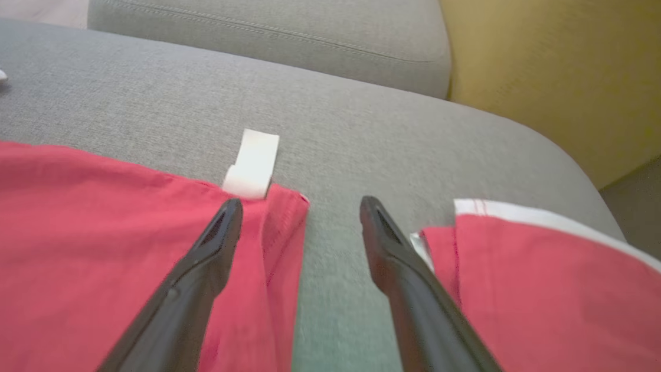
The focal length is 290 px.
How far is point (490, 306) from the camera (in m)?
0.138
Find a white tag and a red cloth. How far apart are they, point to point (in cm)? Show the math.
White tag: at (249, 173), depth ≈ 18.6 cm
Red cloth: at (61, 228), depth ≈ 14.4 cm
Offset in the image plane ≈ 9.4 cm
Depth offset = 18.6 - 14.4 = 4.2 cm
Straight-line distance = √(offset in the image plane² + depth offset²) = √(9.4² + 4.2²) = 10.3 cm
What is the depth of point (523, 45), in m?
0.333
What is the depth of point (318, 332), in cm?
14.4
